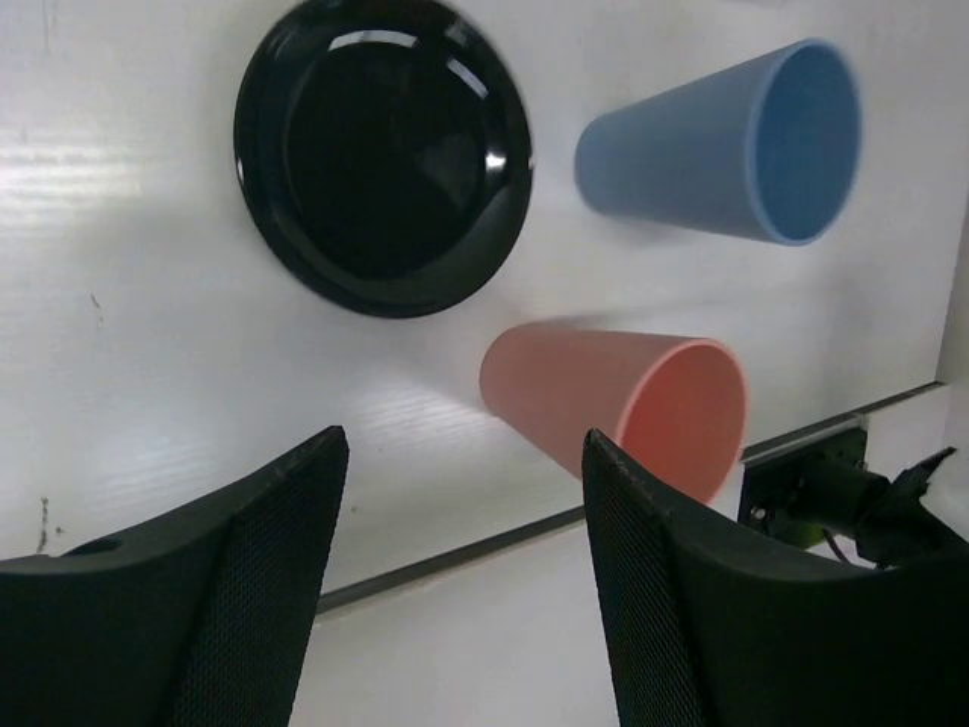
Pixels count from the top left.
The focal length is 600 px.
the pink cup at (668,394) forward offset from fingertips along the tool axis = 10.5cm.
the black plate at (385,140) sideways distance from gripper = 4.3cm to the left.
jaw tips to the black plate forward along the gripper's axis = 18.0cm.
sideways offset of the pink cup at (668,394) from fingertips = 10.1cm to the right.
the blue cup at (745,152) distance to camera = 24.5cm.
